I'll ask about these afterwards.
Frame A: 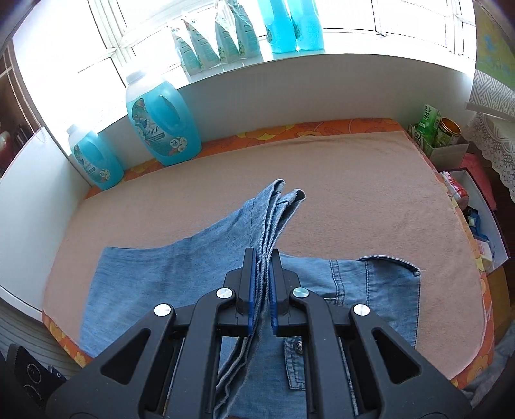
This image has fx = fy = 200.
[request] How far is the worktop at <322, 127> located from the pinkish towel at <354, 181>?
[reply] 19.8 cm
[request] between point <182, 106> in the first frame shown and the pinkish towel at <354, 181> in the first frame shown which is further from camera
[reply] point <182, 106> in the first frame shown
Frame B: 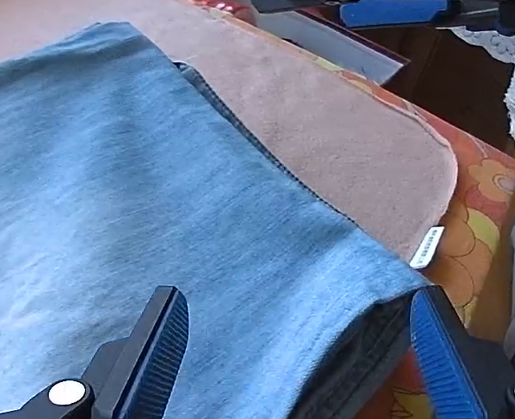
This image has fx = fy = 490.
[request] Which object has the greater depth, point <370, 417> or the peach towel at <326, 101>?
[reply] the peach towel at <326, 101>
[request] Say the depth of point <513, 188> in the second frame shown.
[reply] 34.2 cm
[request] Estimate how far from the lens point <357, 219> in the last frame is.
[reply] 29.0 cm
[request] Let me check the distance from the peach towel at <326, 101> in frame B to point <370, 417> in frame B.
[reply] 24.5 cm
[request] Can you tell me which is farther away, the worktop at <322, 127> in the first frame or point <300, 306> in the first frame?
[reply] the worktop at <322, 127> in the first frame
